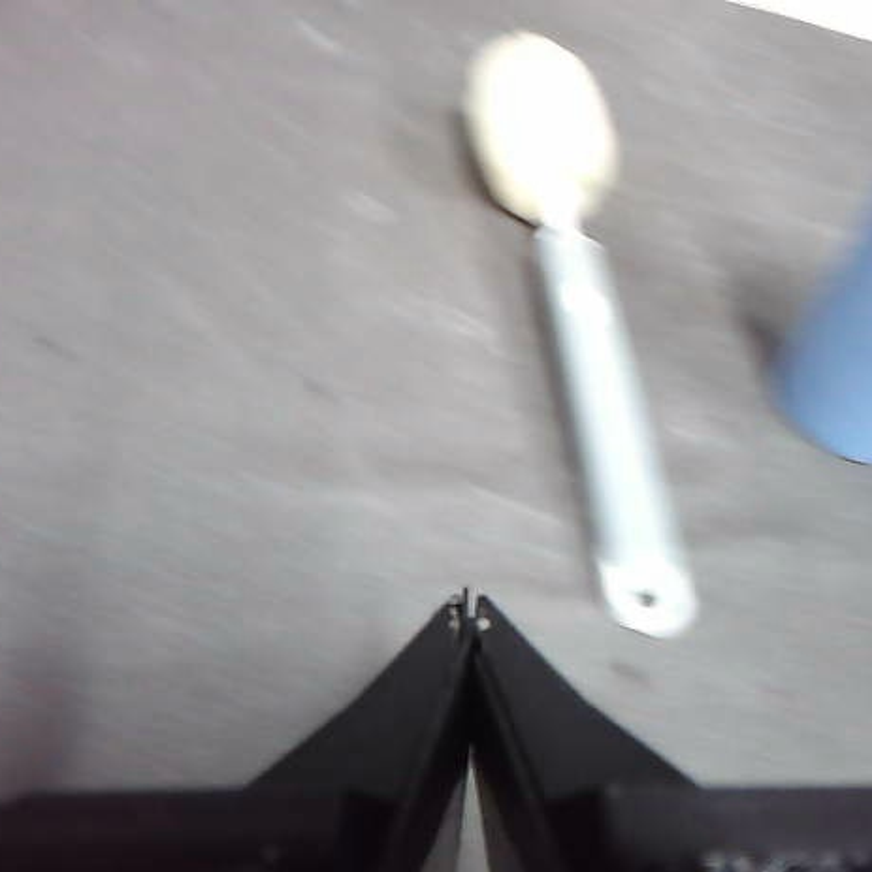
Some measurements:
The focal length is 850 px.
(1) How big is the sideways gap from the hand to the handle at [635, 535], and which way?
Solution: Right 4.7 cm.
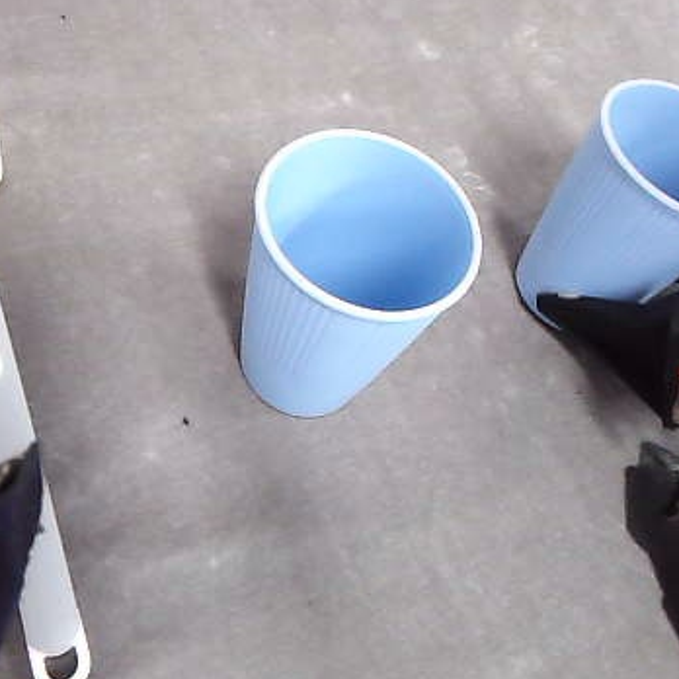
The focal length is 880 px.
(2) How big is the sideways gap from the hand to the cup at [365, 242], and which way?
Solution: Right 1.1 cm.
